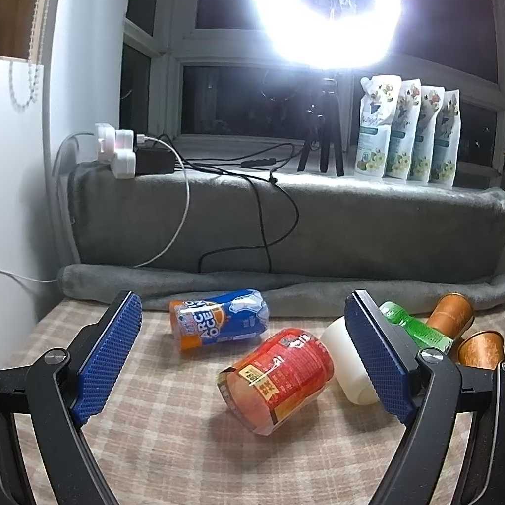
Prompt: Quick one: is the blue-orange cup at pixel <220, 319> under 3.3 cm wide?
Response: no

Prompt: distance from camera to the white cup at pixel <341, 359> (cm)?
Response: 29.8 cm

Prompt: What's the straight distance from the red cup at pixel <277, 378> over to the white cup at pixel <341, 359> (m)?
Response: 0.096 m

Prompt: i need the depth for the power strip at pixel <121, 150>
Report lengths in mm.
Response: 433 mm

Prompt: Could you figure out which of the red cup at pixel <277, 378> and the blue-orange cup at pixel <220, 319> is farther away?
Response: the blue-orange cup

